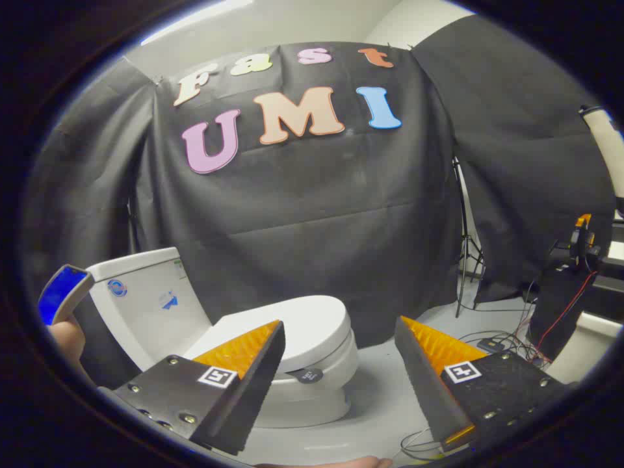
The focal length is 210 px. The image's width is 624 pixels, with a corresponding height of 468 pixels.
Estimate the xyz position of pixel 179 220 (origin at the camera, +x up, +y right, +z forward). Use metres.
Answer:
(0.075, -0.613, 0.840)

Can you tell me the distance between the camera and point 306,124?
0.801 metres

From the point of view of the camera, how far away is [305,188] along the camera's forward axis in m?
0.830

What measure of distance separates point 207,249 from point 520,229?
4.837 feet

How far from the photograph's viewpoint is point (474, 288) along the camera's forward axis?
3.326 ft

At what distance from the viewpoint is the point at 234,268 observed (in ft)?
2.783

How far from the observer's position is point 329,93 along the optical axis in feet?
2.579

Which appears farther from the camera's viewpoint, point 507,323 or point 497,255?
point 497,255

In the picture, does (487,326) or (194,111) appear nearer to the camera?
(487,326)

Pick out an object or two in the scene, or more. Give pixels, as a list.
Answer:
- white ceramic toilet [309, 396]
- white tank [144, 305]

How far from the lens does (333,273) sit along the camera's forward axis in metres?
0.822

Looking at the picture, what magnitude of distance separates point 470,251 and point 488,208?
1.167 feet

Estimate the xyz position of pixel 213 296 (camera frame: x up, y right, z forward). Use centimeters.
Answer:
(-31.3, -45.7, 86.0)

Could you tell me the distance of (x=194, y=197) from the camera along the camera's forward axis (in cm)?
84.4

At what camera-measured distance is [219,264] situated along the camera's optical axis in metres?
0.851

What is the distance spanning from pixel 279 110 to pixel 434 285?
46.60 inches

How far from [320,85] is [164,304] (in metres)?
1.163
